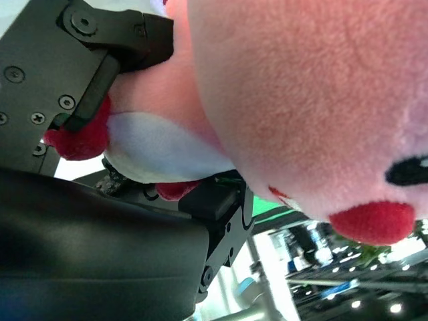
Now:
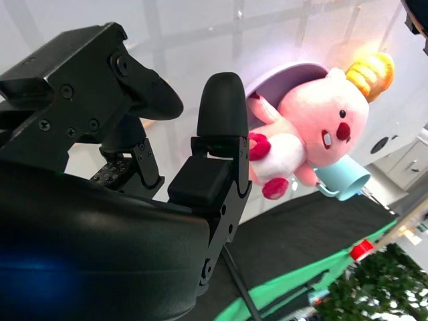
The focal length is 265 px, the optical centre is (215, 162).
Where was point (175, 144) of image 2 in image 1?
out of view
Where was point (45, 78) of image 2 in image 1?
moved
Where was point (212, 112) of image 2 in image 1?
moved
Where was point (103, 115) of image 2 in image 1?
on the gripper
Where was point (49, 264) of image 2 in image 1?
on the gripper
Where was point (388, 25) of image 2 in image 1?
out of view
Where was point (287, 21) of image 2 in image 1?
out of view
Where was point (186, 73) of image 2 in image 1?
out of view
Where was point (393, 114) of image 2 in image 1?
out of view
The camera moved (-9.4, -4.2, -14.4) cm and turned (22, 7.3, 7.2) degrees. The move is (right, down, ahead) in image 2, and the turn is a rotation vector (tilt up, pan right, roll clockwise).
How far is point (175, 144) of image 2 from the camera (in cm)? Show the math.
Match in image 1: out of view, so can't triangulate
Depth by eye ≈ 34.9 cm
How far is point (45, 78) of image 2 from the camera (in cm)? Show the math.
Match in image 1: it moved, so can't triangulate
Depth by eye ≈ 6.4 cm
